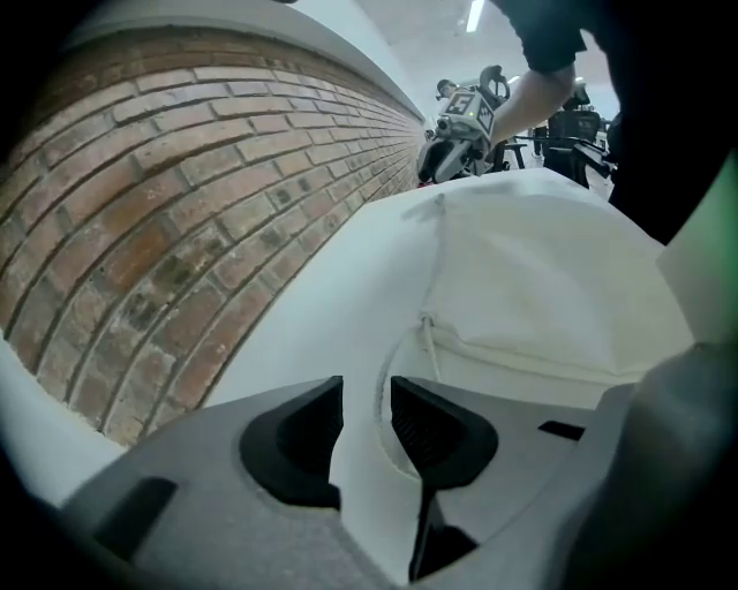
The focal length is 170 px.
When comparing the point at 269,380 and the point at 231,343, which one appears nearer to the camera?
the point at 269,380

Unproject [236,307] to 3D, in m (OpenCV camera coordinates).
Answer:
(-0.215, 0.024, 0.246)

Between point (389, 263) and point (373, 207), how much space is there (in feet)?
1.128

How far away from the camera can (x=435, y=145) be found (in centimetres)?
26.9

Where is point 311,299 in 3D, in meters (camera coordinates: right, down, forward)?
(-0.089, 0.010, 0.269)

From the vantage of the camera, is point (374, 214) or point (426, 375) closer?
point (426, 375)

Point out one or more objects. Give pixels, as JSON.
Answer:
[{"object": "brick wall", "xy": [151, 220]}, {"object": "bag", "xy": [542, 278]}]

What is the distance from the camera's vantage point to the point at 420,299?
18.4 centimetres

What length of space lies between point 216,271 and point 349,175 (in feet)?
1.718

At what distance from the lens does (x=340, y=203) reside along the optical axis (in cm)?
49.1

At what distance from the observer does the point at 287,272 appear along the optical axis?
33.6 cm

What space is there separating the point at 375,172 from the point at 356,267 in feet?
2.176

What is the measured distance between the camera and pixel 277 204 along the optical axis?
0.314m

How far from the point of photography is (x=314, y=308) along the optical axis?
0.249 meters

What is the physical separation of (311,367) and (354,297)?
0.335ft

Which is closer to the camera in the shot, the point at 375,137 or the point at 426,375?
the point at 426,375

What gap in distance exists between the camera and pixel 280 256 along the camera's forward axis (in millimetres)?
323

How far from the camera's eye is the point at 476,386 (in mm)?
114
